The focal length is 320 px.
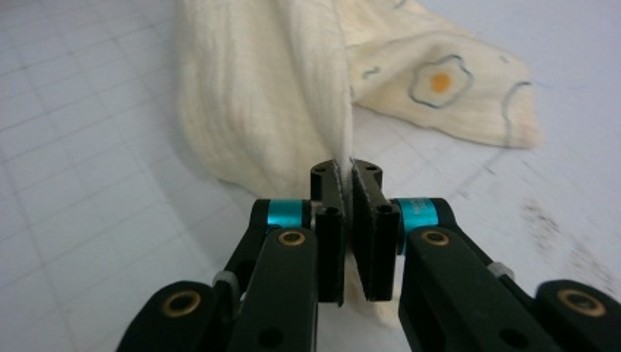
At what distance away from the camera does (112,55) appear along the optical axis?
7.32 inches

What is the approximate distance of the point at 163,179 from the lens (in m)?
0.15

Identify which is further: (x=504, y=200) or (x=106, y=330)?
(x=504, y=200)

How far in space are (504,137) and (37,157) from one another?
0.784ft

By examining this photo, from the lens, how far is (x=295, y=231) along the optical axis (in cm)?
7.2

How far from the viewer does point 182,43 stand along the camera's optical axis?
14.6cm

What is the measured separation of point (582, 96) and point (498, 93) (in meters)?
0.07

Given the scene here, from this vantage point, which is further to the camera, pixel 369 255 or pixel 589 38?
pixel 589 38

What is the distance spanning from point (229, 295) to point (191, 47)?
11.6 centimetres

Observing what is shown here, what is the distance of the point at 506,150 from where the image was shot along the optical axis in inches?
6.88

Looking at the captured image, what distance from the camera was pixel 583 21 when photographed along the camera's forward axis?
24.8cm

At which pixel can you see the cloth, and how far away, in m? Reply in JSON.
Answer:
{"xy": [293, 94], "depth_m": 0.125}

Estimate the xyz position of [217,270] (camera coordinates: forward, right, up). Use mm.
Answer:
(129, -38, -39)

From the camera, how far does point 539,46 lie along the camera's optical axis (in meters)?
0.23

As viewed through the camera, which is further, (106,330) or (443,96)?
(443,96)

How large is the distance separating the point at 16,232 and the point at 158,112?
0.08 meters

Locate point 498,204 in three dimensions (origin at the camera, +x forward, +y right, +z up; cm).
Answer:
(15.6, 9.3, -1.4)

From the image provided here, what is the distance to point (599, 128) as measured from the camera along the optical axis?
19.0cm
